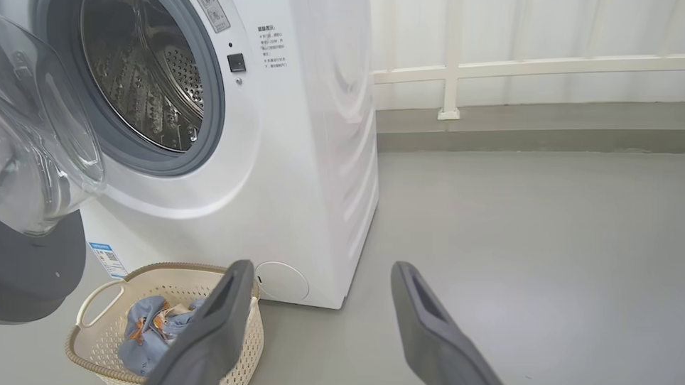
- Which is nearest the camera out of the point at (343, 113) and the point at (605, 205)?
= point at (343, 113)
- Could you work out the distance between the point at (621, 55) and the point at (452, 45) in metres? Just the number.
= 0.491
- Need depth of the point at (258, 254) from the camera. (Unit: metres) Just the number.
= 0.607
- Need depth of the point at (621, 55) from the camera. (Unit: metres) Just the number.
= 1.147
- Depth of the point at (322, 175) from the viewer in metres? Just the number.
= 0.515
